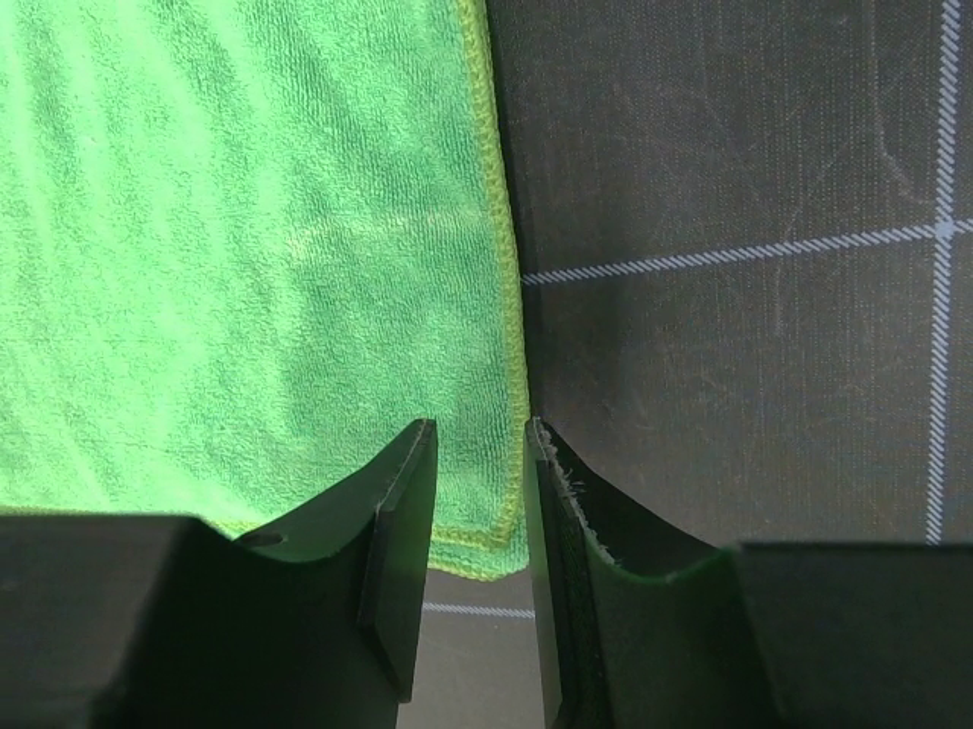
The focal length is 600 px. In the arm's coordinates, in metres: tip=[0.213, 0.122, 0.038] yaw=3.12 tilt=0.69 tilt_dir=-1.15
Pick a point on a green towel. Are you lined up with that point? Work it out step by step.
Green towel: pixel (259, 265)
Where the gripper would land, going straight down: (509, 403)
Offset right in the image ≈ -0.083 m
Offset up in the image ≈ 0.038 m
Image right, in the arm's axes = (cos(yaw), sin(yaw)) = (cos(3.12), sin(3.12)) = (-1.000, 0.022)
Image up, in the arm's axes = (-sin(yaw), cos(yaw)) = (-0.022, -1.000)
Move = offset right * image right + offset up * image up = -0.083 * (-1.000, 0.022) + 0.038 * (-0.022, -1.000) = (0.082, -0.040) m
Goal = tip + move = (0.213, 0.122) + (0.082, -0.040) = (0.295, 0.082) m
Distance to move = sqrt(0.082^2 + (-0.040)^2) = 0.091 m
Lined up (within 0.02 m)? 0.091 >= 0.02, so no
